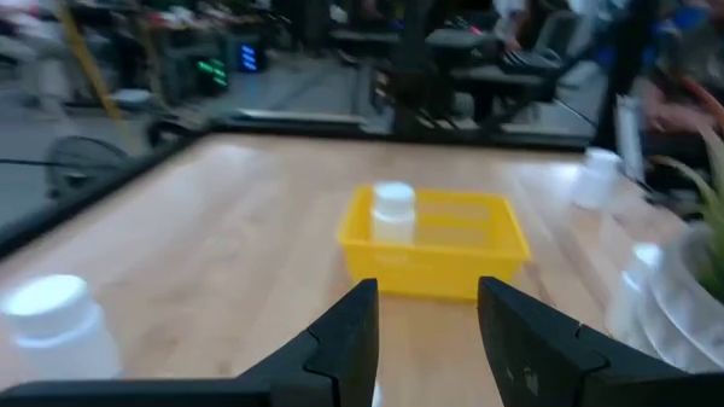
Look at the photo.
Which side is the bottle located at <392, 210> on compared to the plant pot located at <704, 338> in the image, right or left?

Left

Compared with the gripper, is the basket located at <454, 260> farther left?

No

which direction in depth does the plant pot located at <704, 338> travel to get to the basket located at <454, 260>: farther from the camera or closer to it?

Farther

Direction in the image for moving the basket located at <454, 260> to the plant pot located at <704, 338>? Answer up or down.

Down

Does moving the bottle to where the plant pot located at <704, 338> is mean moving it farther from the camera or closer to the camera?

Closer

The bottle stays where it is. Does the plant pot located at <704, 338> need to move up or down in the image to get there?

Up

